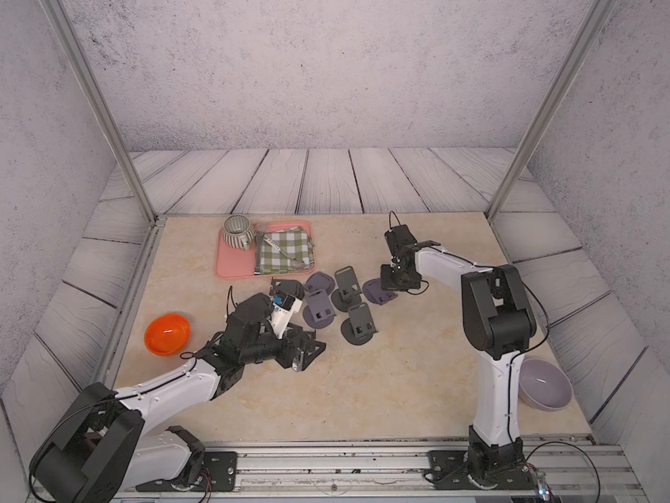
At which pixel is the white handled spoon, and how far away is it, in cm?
(299, 263), 107.8 cm
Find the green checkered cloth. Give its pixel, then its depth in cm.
(296, 242), 114.4 cm
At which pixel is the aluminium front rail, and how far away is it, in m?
(594, 476), 0.742 m
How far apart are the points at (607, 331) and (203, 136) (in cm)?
112.5
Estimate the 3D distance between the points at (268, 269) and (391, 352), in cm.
41.3
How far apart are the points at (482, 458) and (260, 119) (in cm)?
93.6
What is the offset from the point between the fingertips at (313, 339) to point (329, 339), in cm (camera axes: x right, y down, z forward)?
4.5, 3.5, 12.9
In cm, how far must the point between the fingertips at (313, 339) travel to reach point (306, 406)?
16.4
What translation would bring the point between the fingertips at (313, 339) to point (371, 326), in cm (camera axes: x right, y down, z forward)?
15.1, -0.7, 9.7
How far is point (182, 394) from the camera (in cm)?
53.5
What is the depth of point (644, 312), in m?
0.72
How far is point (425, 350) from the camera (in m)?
0.93
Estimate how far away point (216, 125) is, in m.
1.02
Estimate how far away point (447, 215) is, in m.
1.26
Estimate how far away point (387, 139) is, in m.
1.06
